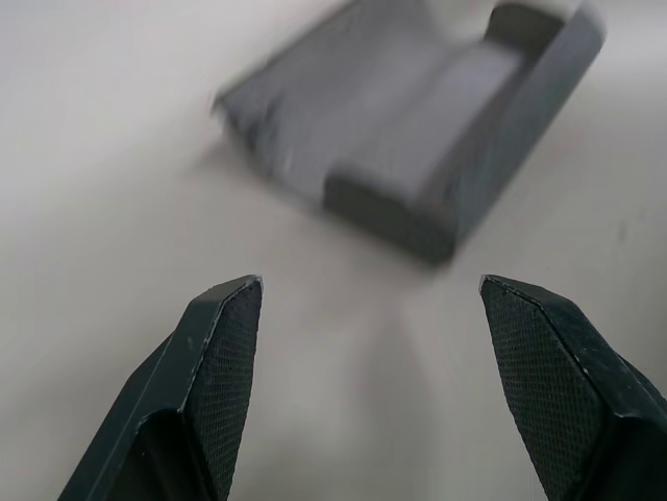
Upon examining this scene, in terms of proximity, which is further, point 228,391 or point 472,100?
point 472,100

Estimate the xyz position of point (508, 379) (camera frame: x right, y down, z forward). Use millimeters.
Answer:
(38, 28, 89)

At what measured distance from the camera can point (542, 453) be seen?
73 millimetres

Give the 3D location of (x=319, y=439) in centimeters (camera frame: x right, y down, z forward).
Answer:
(-0.4, 5.2, 11.4)

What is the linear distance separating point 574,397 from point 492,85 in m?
0.196

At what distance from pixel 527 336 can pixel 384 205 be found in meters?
0.085

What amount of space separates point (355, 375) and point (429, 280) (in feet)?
0.146

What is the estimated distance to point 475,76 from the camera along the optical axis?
223mm

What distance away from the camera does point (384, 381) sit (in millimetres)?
128

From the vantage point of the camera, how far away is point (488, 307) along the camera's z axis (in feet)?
0.335

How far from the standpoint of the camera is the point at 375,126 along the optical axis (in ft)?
0.668

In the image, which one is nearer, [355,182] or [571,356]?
[571,356]

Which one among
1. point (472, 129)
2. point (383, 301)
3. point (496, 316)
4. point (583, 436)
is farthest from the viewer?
point (472, 129)

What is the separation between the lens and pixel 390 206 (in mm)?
152

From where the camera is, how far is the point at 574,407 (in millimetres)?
63

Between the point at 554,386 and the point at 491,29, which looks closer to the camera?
the point at 554,386

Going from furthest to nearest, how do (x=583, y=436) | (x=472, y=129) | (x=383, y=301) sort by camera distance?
(x=472, y=129) > (x=383, y=301) > (x=583, y=436)

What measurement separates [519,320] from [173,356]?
0.065 metres

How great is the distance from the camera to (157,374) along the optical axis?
0.062 metres

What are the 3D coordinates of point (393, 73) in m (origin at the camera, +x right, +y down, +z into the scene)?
(0.033, -0.100, 0.228)

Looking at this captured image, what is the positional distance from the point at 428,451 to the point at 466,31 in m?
0.239

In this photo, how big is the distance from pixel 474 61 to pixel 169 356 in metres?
0.234

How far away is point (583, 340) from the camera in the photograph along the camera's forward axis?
0.067 metres
